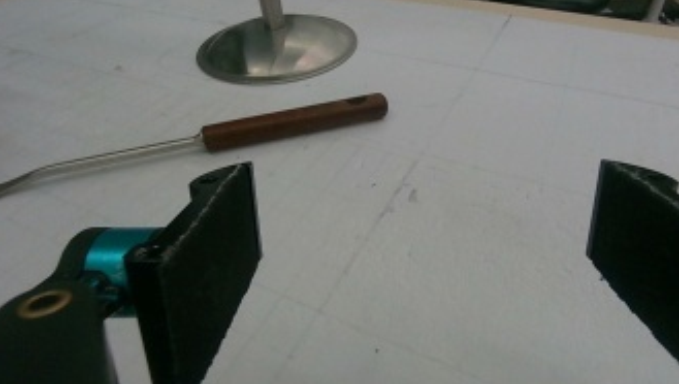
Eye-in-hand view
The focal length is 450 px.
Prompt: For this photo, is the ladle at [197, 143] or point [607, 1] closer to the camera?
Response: ladle at [197, 143]

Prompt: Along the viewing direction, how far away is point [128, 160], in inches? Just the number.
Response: 12.1

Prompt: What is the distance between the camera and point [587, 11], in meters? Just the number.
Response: 1.028

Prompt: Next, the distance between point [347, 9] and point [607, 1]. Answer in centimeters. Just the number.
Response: 89.8

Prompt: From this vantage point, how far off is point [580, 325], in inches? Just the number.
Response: 7.4

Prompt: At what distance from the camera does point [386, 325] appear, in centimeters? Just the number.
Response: 19.8

